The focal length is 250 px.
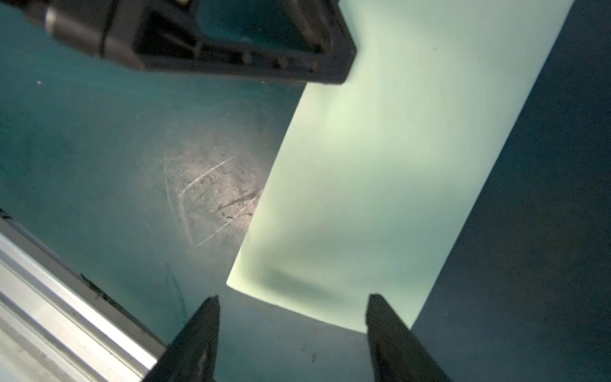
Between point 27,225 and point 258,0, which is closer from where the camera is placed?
point 258,0

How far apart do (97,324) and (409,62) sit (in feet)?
0.830

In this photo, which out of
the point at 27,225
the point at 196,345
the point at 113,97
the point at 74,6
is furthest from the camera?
the point at 27,225

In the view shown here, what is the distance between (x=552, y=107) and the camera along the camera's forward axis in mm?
125

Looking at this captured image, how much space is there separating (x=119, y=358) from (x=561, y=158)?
285 mm

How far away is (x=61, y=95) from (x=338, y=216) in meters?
0.194

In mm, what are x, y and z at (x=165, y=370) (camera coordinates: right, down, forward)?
(-37, 43, 68)

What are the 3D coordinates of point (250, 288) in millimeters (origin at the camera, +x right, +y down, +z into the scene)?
(-35, 56, 159)

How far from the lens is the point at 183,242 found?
0.523 feet

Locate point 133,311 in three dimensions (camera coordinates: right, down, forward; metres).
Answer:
(-0.119, 0.077, 0.173)

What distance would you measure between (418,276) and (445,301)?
0.019 meters

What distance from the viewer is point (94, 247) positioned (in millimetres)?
168

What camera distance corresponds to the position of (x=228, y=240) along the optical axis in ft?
0.510

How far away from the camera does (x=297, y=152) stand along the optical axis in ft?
0.464

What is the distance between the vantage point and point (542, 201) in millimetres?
133

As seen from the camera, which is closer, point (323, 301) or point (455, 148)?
point (455, 148)

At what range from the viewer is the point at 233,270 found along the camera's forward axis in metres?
0.159

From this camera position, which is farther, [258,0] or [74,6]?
[258,0]

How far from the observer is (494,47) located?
0.402ft

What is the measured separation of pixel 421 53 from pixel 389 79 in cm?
1.9

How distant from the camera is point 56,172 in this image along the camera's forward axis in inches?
6.38

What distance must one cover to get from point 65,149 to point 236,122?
0.125 m

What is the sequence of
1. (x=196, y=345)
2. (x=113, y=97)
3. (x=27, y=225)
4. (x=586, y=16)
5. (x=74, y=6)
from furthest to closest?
(x=27, y=225) > (x=113, y=97) > (x=586, y=16) > (x=196, y=345) > (x=74, y=6)
